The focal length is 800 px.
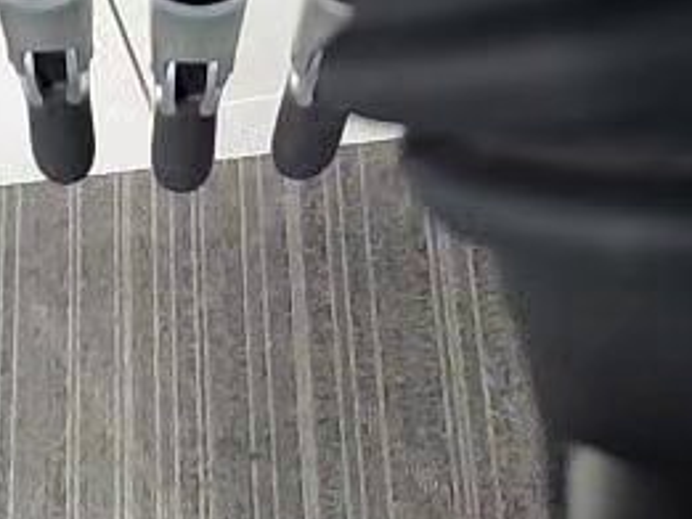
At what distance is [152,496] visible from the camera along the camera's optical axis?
0.631 metres

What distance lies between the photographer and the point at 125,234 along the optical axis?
0.692 metres

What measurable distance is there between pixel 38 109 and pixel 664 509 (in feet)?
0.448

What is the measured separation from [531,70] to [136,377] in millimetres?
631

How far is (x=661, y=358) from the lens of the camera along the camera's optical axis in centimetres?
7.6

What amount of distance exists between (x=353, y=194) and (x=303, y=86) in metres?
0.558

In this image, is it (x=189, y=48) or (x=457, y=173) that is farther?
(x=189, y=48)

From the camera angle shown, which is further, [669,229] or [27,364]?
[27,364]

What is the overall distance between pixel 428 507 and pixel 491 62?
0.609 m

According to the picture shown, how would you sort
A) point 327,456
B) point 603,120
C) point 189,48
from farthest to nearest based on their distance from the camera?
point 327,456 → point 189,48 → point 603,120

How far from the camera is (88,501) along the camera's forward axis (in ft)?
2.060

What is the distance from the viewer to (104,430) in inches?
25.36

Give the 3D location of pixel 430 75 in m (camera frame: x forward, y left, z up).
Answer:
(0.070, -0.007, 0.015)

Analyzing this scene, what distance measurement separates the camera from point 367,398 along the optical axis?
0.659 meters

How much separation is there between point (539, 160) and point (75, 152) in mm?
141

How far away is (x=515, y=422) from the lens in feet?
2.163

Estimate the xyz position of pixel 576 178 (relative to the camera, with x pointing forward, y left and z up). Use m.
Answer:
(0.070, -0.018, 0.006)

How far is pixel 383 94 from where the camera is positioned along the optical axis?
7.4 cm

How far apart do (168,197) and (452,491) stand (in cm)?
33.9

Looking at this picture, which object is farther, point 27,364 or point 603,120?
point 27,364

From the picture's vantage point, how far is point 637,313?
74mm

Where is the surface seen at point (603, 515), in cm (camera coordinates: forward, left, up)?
(9.1, -2.6, -2.7)

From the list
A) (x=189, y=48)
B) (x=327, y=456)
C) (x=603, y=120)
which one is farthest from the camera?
(x=327, y=456)
